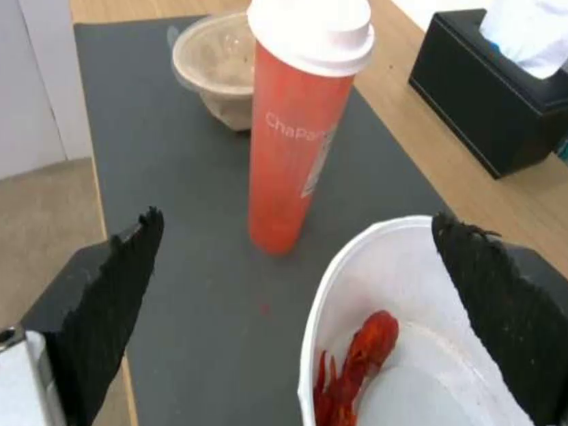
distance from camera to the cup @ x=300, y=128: 10 in
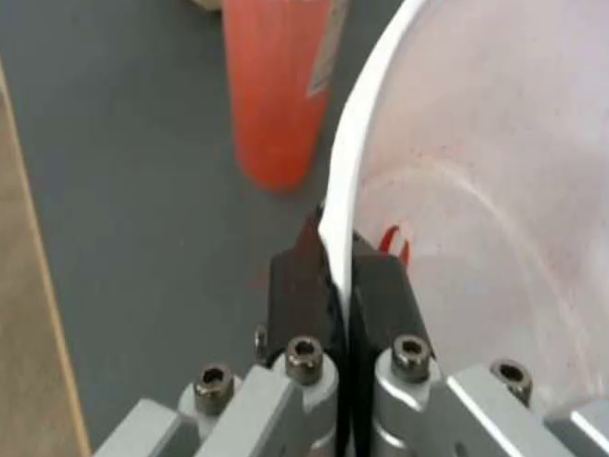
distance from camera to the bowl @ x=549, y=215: 8 in
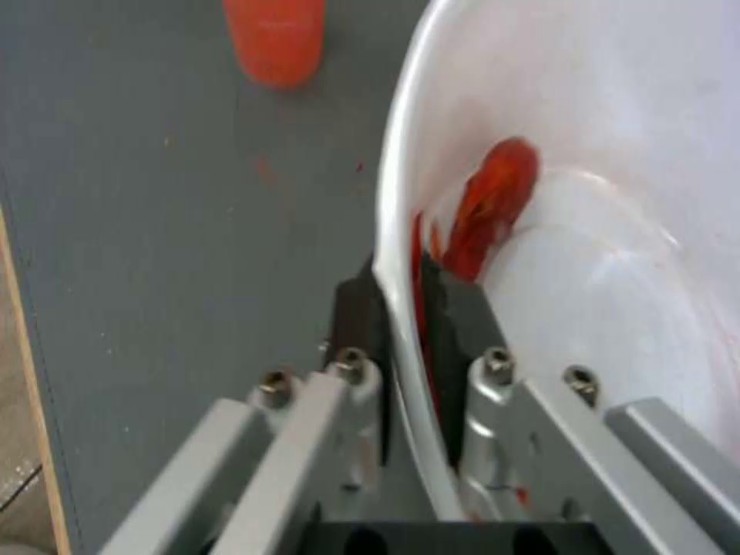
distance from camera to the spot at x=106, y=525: 6 in
